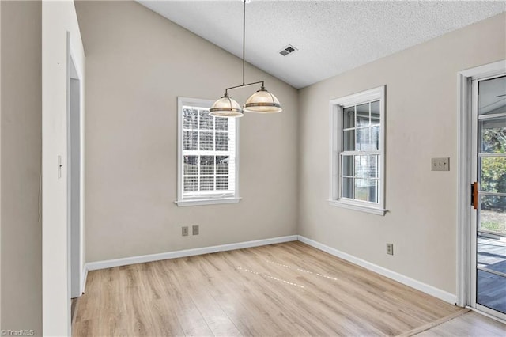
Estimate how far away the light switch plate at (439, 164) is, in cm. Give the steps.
Endpoints: (431, 164), (449, 164)
Physical size ≈ 18.1 cm
Apparent size = 449 − 431 = 18 px
Focal length ≈ 300 px
Depth = focal length × physical size / apparent size = 300 × 18.1 / 18 = 301.7 cm
